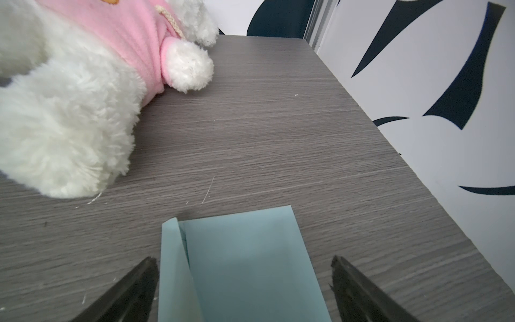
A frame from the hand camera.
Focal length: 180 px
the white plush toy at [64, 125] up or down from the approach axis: up
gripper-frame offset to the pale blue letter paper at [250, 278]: right: 0.1 cm, down: 3.7 cm and forward: 1.7 cm
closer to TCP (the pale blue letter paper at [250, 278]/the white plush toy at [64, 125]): the pale blue letter paper
